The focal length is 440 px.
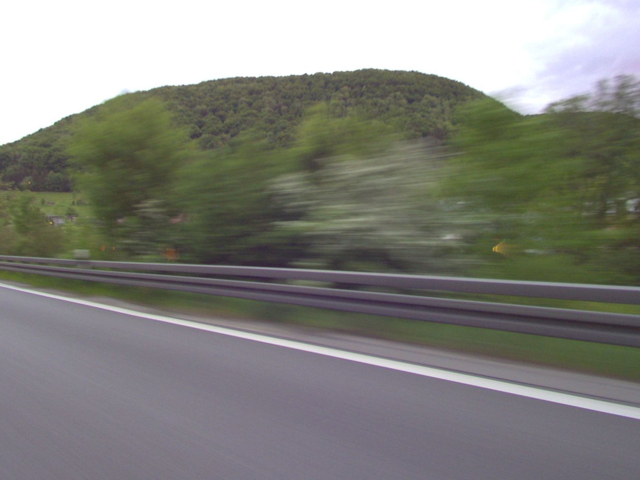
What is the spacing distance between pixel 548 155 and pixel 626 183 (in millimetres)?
41651

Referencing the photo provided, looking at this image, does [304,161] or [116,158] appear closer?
[304,161]

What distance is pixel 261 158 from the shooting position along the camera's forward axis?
12111 millimetres

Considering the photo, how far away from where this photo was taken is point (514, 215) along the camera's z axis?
538 inches

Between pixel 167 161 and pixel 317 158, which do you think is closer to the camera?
pixel 317 158

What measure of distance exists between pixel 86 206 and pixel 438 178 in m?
12.3

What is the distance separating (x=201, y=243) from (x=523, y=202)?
32.7 feet

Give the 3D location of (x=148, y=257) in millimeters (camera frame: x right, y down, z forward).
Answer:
(-5767, 581, 14299)

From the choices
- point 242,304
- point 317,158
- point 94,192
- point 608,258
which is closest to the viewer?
point 242,304

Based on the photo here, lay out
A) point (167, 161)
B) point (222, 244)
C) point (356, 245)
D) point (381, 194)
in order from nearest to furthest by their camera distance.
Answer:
point (356, 245), point (381, 194), point (222, 244), point (167, 161)

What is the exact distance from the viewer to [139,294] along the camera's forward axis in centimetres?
1102

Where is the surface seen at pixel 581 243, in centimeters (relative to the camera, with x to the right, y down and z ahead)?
(758, 12, 1332)

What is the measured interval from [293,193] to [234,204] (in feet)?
6.54

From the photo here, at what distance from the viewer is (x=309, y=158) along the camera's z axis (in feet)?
42.7

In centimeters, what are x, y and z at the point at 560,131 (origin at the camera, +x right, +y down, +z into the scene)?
(714, -314, 1360)

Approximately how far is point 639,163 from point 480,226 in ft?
187

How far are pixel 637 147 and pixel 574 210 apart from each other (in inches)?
1868

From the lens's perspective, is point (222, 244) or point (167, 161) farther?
point (167, 161)

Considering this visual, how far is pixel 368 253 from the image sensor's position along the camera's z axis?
10.5 meters

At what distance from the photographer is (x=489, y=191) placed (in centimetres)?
1315

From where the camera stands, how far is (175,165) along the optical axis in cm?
1583

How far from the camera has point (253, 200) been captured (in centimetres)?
1122

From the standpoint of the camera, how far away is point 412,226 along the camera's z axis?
434 inches
